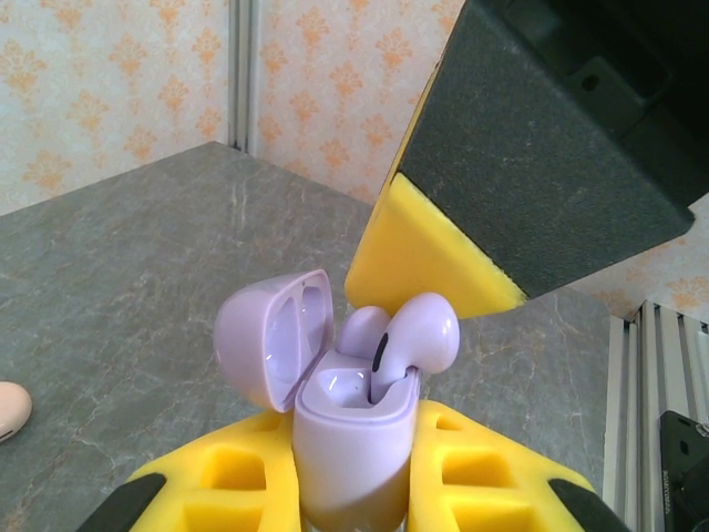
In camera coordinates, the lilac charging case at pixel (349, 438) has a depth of 2.5 in.
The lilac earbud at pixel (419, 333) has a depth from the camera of 3.1 in.
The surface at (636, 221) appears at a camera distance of 3.1 in.
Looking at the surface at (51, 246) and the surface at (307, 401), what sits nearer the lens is the surface at (307, 401).
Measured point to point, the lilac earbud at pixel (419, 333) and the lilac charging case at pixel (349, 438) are 0.9 in apart.
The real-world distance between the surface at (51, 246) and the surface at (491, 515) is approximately 22.5 in.
